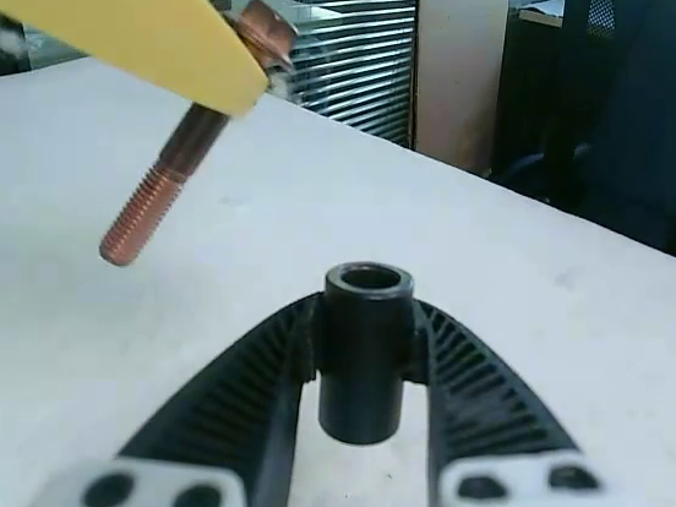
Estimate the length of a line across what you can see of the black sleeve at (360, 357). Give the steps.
Real size: about 4.3 cm
Endpoints: (344, 441), (379, 263)
Size in the image = sqrt((379 - 344)^2 + (441 - 263)^2) = 181 px
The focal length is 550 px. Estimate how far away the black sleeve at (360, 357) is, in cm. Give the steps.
Depth = focal length * real size / size in the image = 550 * 4.3 / 181 = 13.1 cm
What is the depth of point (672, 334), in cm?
34.5
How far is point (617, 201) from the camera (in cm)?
67.6
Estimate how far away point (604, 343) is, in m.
0.330
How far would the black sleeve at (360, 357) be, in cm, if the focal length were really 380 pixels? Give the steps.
Depth = focal length * real size / size in the image = 380 * 4.3 / 181 = 9.0 cm
